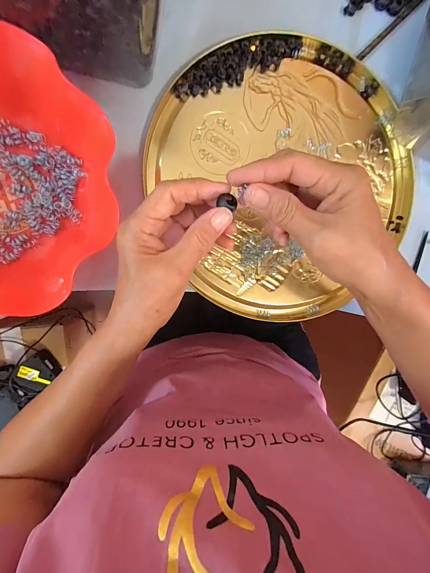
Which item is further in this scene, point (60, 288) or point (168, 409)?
point (168, 409)

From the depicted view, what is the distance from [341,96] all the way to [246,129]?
0.386 feet

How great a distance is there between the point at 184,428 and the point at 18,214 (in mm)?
253

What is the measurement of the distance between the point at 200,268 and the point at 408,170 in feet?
0.874

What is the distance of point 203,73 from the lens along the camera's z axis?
29.0cm

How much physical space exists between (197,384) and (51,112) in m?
0.296

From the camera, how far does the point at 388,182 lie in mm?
332

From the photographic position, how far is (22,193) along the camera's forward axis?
0.891 feet

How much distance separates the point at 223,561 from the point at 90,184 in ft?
0.975

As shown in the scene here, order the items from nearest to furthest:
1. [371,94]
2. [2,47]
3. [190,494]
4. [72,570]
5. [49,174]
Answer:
[72,570], [190,494], [2,47], [49,174], [371,94]

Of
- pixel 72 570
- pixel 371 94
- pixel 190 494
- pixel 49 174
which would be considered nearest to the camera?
pixel 72 570

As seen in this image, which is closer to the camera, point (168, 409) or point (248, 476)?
point (248, 476)

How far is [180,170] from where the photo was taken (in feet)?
0.983

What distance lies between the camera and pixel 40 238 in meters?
0.276

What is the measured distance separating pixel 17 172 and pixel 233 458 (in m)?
0.315

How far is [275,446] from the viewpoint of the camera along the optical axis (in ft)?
0.711

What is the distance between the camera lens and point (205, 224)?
0.692 ft

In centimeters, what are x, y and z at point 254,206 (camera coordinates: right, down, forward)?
(2.9, -5.8, 20.5)

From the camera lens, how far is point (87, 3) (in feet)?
0.617

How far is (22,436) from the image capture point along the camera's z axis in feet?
0.828

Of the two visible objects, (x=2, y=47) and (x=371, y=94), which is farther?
(x=371, y=94)

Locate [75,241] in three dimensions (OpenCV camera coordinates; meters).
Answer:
(-0.135, -0.044, 0.272)

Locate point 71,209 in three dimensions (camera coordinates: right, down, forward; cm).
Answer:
(-14.0, -7.6, 27.5)
